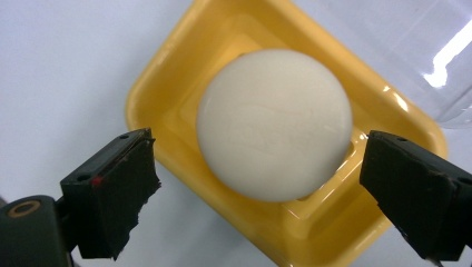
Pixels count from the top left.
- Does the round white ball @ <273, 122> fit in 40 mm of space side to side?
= no
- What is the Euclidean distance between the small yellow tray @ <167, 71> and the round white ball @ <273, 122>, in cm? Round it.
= 6
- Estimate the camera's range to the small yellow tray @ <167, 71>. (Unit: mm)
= 118
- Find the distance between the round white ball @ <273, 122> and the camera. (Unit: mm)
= 96
